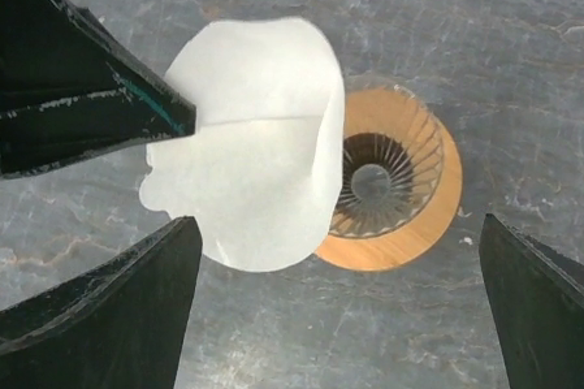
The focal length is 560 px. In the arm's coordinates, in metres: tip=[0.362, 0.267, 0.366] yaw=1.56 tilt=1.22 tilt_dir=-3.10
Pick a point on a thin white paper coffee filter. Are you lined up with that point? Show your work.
Thin white paper coffee filter: pixel (252, 163)
Spot straight below the gripper: (404, 315)
Gap right in the image ≈ -0.047 m
Gap up in the image ≈ 0.045 m
Image right, in the arm's axes = (cos(yaw), sin(yaw)) = (cos(1.56), sin(1.56)) = (0.011, 1.000)
Image up, in the arm's axes = (-sin(yaw), cos(yaw)) = (-1.000, 0.011)
Move = gap right × image right + gap up × image up = -0.047 × (0.011, 1.000) + 0.045 × (-1.000, 0.011) = (-0.046, -0.047) m
Goal = tip + move = (0.362, 0.267) + (-0.046, -0.047) = (0.316, 0.220) m
Distance to move = √((-0.046)² + (-0.047)²) = 0.066 m
Lined up (within 0.02 m)? 0.066 ≥ 0.02, so no
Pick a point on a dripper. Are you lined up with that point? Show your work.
Dripper: pixel (441, 182)
Spot straight below the gripper: (404, 315)
Gap right in the image ≈ 0.034 m
Gap up in the image ≈ 0.070 m
Image right, in the arm's axes = (cos(yaw), sin(yaw)) = (cos(1.56), sin(1.56)) = (0.011, 1.000)
Image up, in the arm's axes = (-sin(yaw), cos(yaw)) = (-1.000, 0.011)
Move = gap right × image right + gap up × image up = 0.034 × (0.011, 1.000) + 0.070 × (-1.000, 0.011) = (-0.070, 0.035) m
Goal = tip + move = (0.362, 0.267) + (-0.070, 0.035) = (0.292, 0.302) m
Distance to move = √((-0.070)² + 0.035²) = 0.078 m
Lined up (within 0.02 m)? 0.078 ≥ 0.02, so no
